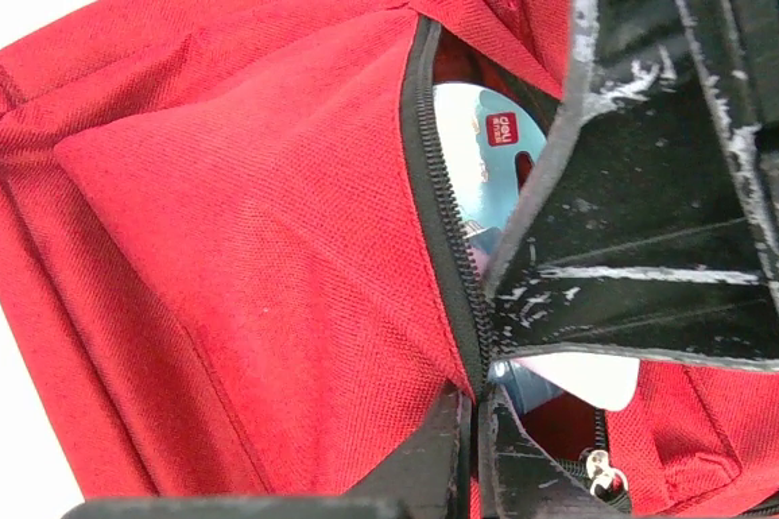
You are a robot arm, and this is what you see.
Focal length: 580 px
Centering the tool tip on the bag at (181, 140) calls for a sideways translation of 0.09 meters to the left.
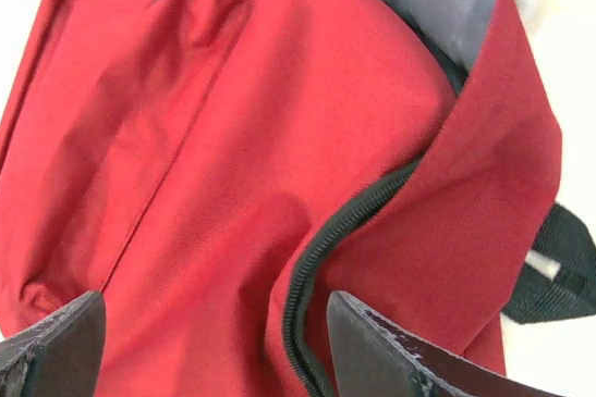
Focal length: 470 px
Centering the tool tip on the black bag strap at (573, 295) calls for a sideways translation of 0.16 meters to the right.
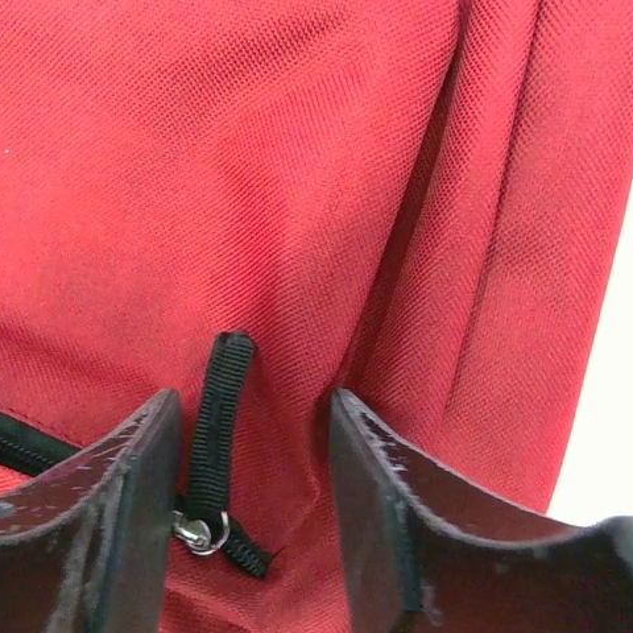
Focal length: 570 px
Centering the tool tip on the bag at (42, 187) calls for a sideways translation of 0.05 meters to the left.
